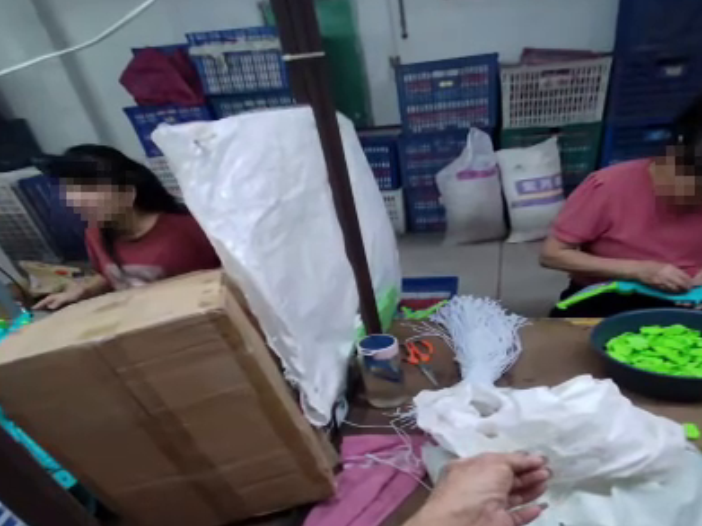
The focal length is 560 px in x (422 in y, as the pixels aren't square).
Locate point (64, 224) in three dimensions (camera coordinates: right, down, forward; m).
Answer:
(-2.116, -0.317, 4.429)

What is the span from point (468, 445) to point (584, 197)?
1.02m

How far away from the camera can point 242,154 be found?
0.72 m

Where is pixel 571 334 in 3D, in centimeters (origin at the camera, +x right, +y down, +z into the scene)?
(47.9, 20.7, 118.2)

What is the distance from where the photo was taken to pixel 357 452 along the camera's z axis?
0.82m

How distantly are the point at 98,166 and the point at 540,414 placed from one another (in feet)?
3.71

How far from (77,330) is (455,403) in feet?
1.71

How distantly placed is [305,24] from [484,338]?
28.98 inches

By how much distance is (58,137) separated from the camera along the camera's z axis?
5.12 m

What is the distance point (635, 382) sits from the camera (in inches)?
38.23

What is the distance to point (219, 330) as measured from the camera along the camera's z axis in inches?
23.35

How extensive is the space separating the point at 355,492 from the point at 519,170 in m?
3.19

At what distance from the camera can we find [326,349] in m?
0.94

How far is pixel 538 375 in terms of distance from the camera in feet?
3.33

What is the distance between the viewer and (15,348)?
60.6 cm

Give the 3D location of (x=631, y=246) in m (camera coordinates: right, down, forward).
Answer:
(0.705, -0.045, 1.436)

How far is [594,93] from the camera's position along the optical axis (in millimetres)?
3481
